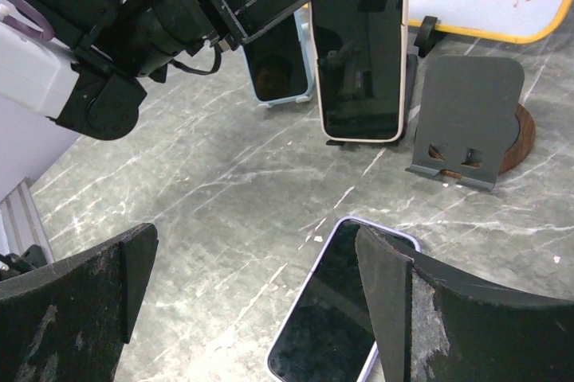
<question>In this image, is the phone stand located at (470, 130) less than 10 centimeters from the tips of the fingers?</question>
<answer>No</answer>
